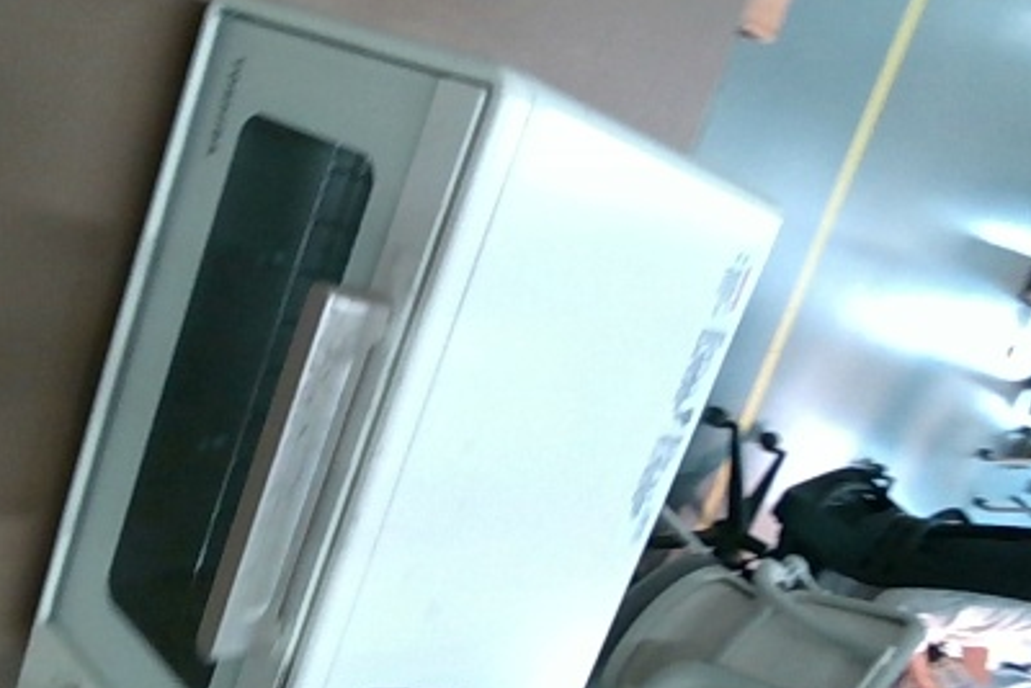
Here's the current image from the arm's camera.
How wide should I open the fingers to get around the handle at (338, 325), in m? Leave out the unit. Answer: 0.023
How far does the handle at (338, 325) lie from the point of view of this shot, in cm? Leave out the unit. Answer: 31.4
